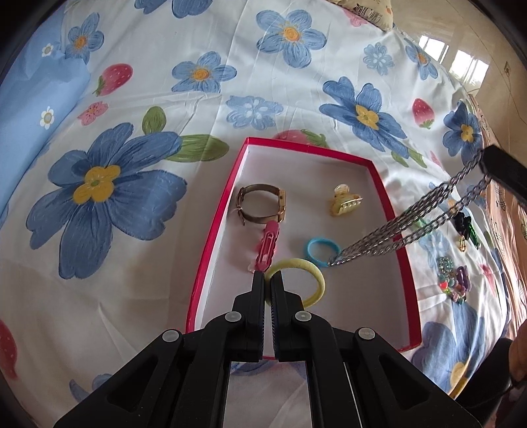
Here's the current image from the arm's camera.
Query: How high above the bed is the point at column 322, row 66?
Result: 5.4 inches
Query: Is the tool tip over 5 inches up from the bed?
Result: No
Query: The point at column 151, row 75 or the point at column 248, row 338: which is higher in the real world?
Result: The point at column 248, row 338
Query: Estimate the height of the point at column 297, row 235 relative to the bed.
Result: 0.7 inches
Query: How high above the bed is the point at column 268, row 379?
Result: 0.9 inches
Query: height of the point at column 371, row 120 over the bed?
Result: 2.6 inches
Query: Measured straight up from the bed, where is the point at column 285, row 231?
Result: 0.6 inches
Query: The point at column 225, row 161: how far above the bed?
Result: 0.0 inches
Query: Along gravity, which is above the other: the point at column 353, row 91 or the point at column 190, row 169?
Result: The point at column 353, row 91
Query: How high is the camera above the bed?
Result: 7.8 inches
